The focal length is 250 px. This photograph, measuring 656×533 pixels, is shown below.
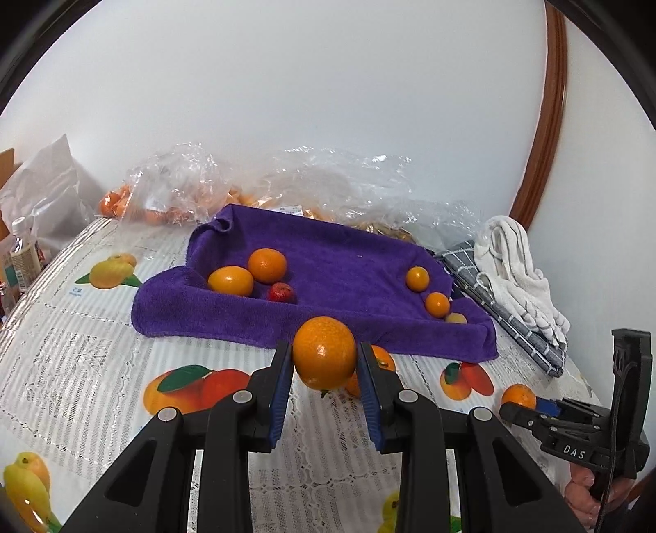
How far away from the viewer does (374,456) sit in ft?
0.458

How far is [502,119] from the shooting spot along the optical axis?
0.416m

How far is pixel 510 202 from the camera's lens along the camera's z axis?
0.561 meters

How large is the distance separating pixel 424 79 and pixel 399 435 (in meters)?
0.581

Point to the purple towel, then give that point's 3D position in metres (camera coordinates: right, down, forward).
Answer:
[328,263], at (0.006, -0.029, 0.336)

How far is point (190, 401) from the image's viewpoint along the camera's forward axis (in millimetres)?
136

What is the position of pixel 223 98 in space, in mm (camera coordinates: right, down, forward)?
(-178, -329, 330)

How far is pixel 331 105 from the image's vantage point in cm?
37.6

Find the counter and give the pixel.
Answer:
(82, 349)

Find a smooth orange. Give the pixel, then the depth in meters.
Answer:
(325, 353), 0.107 meters

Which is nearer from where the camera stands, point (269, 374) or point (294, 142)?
point (269, 374)

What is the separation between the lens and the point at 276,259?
0.828 ft

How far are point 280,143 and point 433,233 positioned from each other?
0.337 meters

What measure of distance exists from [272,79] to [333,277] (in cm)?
36.8

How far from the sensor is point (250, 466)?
0.375 feet

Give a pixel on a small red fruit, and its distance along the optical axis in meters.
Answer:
(281, 292), 0.226 meters

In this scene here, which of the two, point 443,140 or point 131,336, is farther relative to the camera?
point 443,140

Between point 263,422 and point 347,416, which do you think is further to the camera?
point 347,416

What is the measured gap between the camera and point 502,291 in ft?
1.135

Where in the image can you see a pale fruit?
[456,319]

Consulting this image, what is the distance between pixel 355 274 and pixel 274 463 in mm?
250

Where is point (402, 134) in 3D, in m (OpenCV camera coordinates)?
(0.158, -0.303, 0.426)
